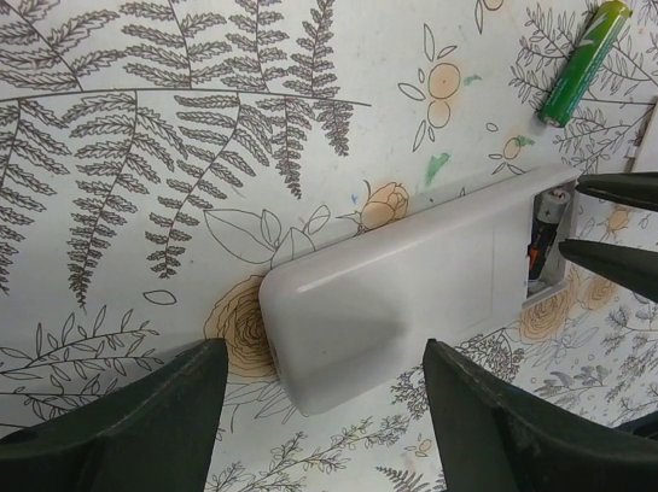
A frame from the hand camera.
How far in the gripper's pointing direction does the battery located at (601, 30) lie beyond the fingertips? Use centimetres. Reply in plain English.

Counting only the direction the gripper points, the battery located at (601, 30) is ahead of the jaw tips by 9.2cm.

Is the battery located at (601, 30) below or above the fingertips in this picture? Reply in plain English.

The battery located at (601, 30) appears above the fingertips in the picture.

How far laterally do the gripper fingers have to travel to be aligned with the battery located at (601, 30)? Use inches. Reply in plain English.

Compared with the fingertips, the battery located at (601, 30) sits off to the side by 3.8in right.

